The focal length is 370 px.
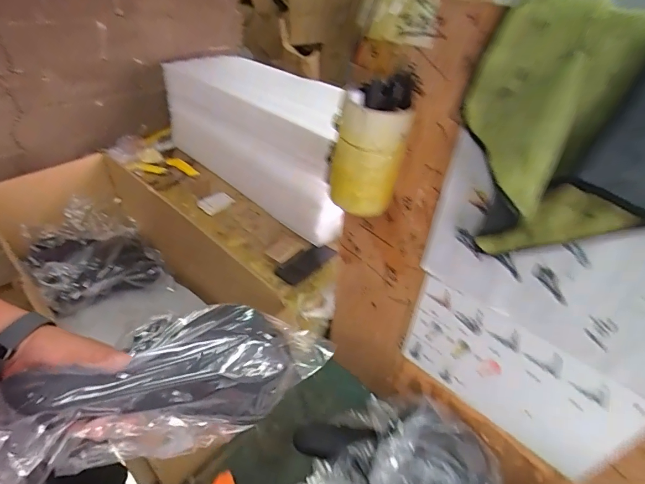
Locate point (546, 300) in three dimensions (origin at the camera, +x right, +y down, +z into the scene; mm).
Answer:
(258, 68, 429)

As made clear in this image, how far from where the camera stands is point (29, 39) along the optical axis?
3.446ft

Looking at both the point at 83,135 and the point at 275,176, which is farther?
the point at 83,135

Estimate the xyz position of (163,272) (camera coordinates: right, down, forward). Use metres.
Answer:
(-0.444, 0.084, 1.041)

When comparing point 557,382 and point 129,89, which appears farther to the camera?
point 129,89

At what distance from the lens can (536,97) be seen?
33.1 centimetres

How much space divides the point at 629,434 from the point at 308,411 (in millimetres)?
504

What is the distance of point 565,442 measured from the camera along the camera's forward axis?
1.622 ft

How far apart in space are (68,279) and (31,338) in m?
0.63

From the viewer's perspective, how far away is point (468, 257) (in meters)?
0.47

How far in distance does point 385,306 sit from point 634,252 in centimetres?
35.6

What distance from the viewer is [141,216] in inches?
40.98

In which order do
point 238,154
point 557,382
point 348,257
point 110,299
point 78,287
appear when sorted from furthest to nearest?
point 238,154
point 110,299
point 78,287
point 348,257
point 557,382

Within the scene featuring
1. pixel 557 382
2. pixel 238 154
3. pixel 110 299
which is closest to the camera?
pixel 557 382

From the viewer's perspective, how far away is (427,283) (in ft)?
1.78

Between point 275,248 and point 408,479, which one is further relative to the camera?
point 275,248

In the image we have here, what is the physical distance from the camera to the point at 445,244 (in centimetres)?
48.7

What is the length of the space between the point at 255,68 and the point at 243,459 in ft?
3.66

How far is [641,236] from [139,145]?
133.1 centimetres

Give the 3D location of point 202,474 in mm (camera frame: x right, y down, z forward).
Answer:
(-212, 409, 657)

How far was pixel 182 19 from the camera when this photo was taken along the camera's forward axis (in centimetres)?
130.7

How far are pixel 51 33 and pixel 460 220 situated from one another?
1265mm

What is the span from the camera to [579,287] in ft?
1.30
